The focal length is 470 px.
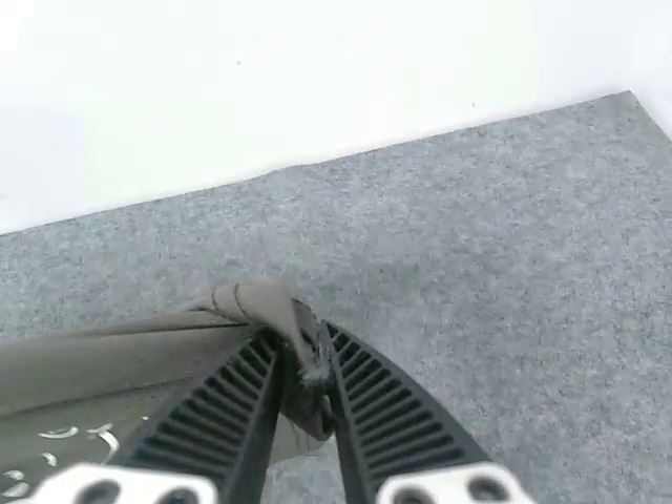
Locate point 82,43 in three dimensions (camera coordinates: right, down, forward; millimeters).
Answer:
(-176, -139, 316)

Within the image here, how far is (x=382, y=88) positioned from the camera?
44.5 cm

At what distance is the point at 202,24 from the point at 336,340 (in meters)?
0.29

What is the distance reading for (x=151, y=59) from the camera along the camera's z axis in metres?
0.34

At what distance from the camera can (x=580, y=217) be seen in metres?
0.45

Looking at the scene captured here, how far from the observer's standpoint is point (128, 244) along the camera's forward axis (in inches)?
17.97

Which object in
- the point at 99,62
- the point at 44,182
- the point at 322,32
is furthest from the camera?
the point at 44,182

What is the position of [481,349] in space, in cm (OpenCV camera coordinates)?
(11.1, 7.9, 38.9)

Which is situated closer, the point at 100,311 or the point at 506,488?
the point at 506,488

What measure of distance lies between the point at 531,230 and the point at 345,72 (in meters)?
0.22

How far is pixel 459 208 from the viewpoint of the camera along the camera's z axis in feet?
1.52

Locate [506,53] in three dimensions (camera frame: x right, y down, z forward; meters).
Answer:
(0.152, -0.190, 0.452)

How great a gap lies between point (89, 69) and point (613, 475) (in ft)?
1.54

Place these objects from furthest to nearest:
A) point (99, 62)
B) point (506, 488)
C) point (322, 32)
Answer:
point (322, 32)
point (99, 62)
point (506, 488)

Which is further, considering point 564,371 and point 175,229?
point 175,229

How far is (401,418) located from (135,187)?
431 mm

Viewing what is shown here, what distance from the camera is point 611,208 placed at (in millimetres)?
455

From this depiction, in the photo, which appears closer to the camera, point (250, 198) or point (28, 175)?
point (28, 175)

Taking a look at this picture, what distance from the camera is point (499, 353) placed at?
0.39 metres

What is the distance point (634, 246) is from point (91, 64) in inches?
18.44

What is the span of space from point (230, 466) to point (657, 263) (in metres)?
0.45

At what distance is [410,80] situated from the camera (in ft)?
1.47

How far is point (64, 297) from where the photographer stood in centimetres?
42.8
